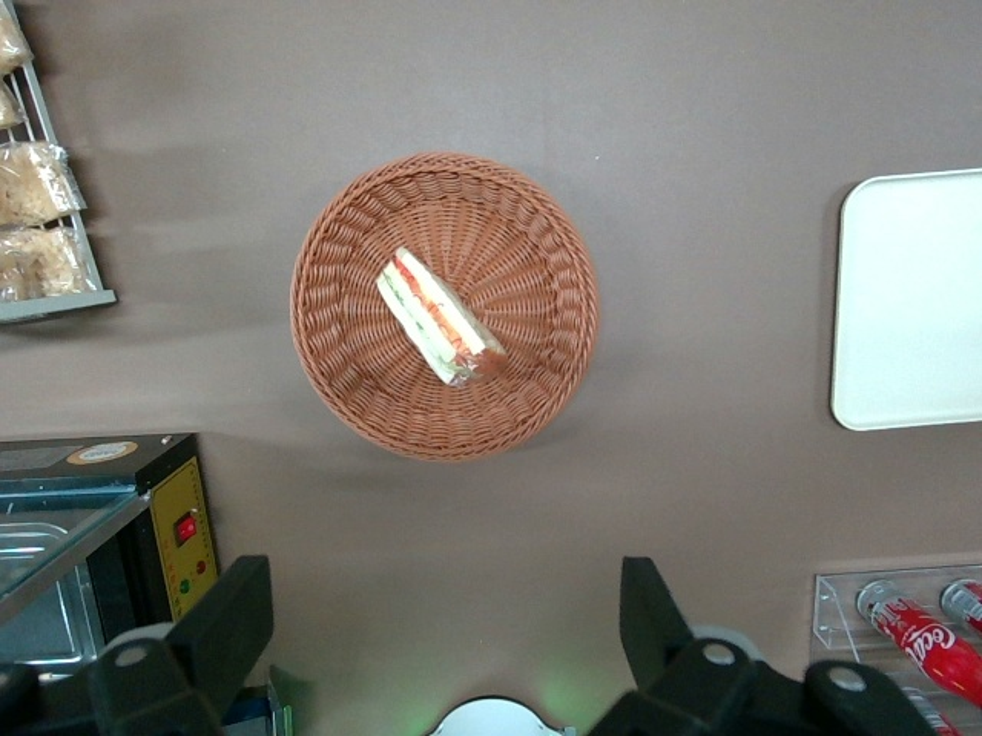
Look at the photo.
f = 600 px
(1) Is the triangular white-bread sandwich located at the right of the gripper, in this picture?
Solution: nope
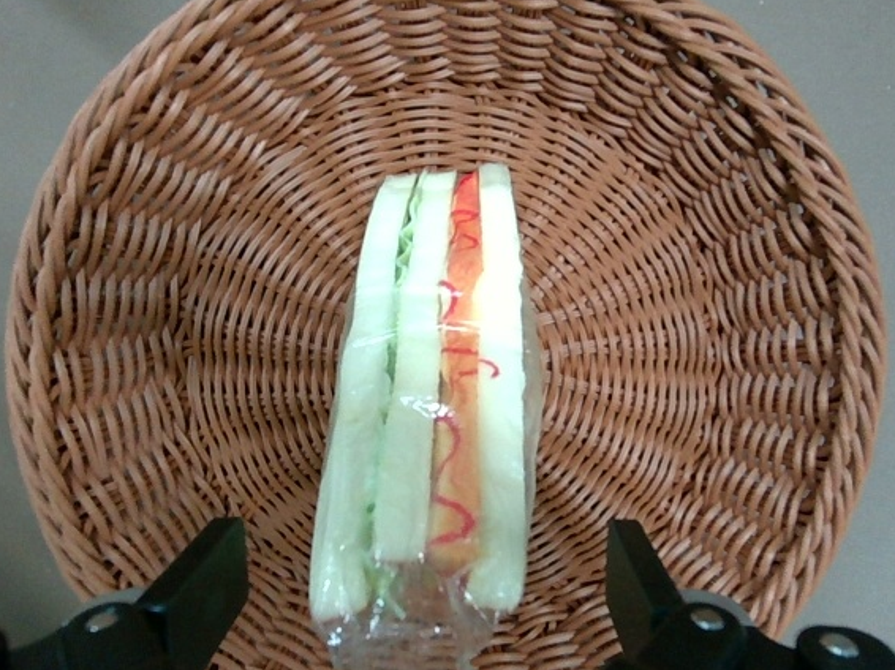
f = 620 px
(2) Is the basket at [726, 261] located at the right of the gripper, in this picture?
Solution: yep
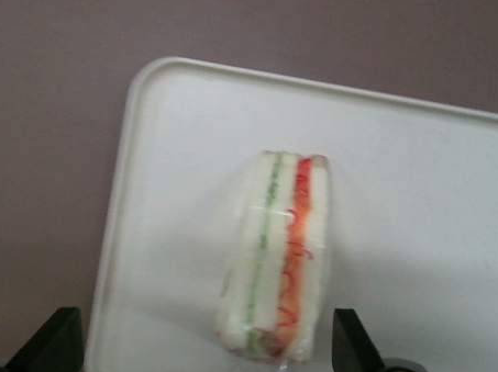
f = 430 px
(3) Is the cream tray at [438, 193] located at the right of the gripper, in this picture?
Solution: yep
